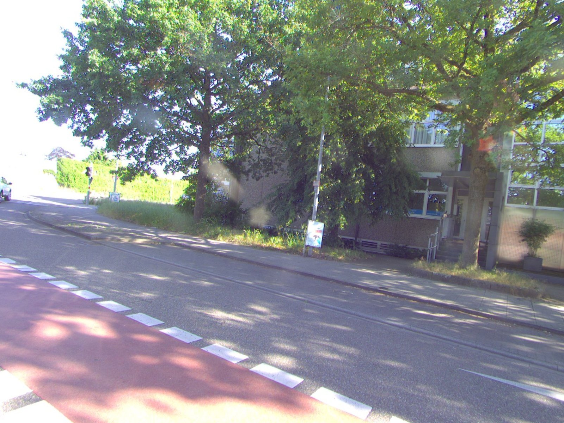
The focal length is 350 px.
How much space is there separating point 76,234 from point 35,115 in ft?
19.3

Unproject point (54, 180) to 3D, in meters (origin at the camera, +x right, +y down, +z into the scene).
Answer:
(-38.69, -5.03, 61.63)

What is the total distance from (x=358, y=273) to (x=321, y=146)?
15.1 ft

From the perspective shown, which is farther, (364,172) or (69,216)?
(69,216)

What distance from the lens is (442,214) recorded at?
18094 mm

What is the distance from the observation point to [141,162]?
61.7 ft

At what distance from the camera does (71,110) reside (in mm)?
13786

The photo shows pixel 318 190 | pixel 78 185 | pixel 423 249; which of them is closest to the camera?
pixel 318 190

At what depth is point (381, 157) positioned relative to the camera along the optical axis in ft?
47.3

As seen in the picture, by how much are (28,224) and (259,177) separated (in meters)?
12.3

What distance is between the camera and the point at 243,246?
13182mm

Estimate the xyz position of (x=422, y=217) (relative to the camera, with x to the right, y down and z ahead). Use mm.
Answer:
(7712, 297, 18618)

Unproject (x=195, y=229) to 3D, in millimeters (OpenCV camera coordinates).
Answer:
(-3949, 789, 16147)

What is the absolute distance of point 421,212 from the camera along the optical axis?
61.5 ft

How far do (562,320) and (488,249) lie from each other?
28.3 feet

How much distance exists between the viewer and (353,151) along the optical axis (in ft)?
46.6

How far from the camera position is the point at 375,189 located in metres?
15.2

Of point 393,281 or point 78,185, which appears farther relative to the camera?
point 78,185

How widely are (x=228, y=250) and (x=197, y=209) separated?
5.56 meters

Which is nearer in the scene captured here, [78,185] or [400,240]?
[400,240]

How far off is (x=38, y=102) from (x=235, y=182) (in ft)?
49.4

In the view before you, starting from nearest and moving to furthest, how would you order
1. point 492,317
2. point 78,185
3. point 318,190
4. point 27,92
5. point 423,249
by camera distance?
point 492,317, point 318,190, point 27,92, point 423,249, point 78,185

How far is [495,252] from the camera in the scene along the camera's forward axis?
13.6m
